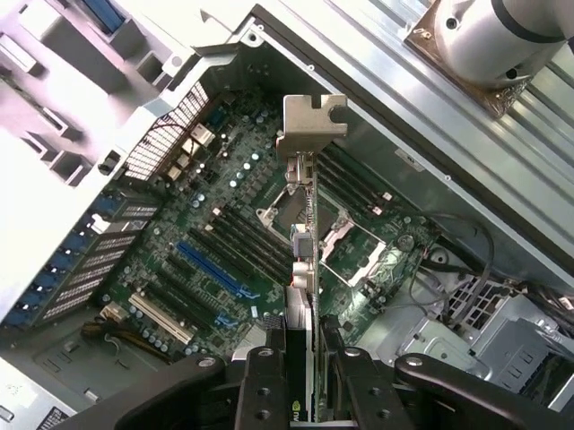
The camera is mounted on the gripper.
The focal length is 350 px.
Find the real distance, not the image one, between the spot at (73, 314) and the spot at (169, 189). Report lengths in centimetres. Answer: about 17.1 centimetres
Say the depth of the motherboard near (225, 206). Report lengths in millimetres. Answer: about 410 millimetres
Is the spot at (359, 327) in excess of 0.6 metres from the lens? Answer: no
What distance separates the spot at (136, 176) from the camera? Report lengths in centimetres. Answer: about 34.9 centimetres
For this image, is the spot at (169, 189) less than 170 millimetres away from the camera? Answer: no
